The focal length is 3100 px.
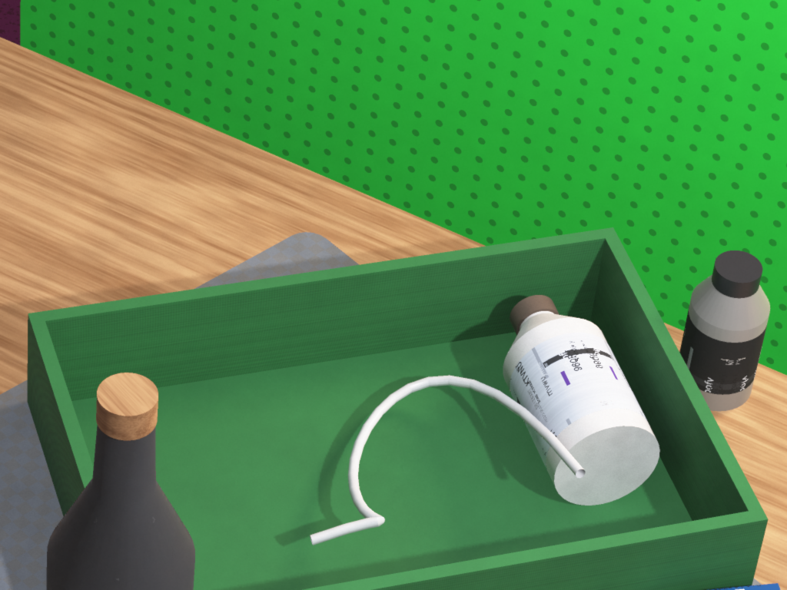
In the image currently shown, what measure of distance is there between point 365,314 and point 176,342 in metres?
0.123

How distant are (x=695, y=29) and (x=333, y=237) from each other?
12.67 inches

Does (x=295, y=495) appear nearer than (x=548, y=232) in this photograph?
Yes

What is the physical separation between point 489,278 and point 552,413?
126 mm

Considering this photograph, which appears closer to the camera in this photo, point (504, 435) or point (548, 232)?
point (504, 435)

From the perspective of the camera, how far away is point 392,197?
2439 millimetres

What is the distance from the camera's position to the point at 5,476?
1877 mm

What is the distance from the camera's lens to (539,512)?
188.9 cm

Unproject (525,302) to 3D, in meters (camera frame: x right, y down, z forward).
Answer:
(0.083, 0.005, 1.957)

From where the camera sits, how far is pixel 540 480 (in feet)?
6.263

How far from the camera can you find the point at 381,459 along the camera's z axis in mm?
1911

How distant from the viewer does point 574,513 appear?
1891mm

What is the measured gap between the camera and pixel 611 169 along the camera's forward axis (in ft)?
7.569

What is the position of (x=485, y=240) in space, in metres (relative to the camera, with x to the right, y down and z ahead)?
(0.072, -0.043, 2.415)

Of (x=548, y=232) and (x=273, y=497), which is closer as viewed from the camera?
(x=273, y=497)

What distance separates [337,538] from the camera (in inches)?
73.17

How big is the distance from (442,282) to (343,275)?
68 millimetres

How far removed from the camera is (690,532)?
5.867ft

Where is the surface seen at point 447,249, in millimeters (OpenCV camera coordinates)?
(36, -30, 2063)

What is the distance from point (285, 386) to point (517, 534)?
18.4 centimetres

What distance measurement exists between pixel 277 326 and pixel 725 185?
464 millimetres
